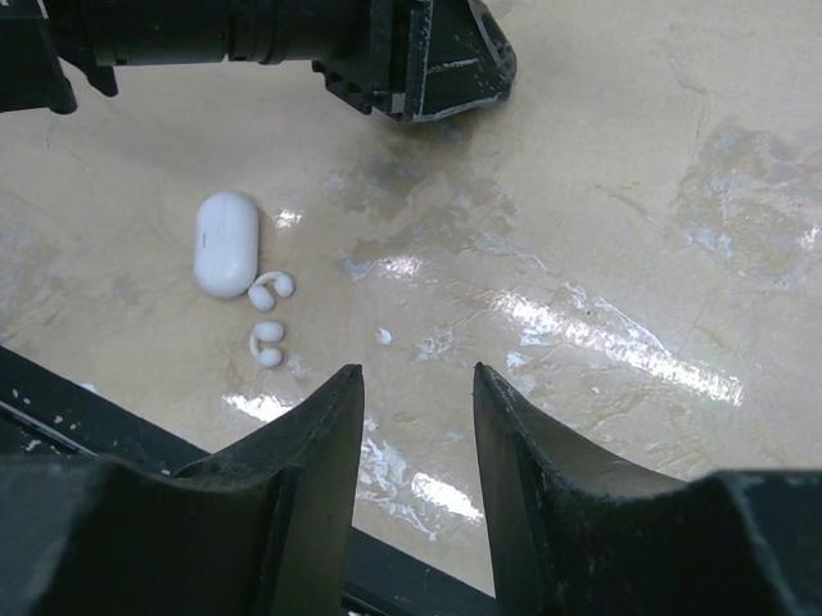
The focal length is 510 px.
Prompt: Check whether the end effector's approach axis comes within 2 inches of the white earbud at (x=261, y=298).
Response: No.

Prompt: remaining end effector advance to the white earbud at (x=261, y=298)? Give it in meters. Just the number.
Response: 0.121

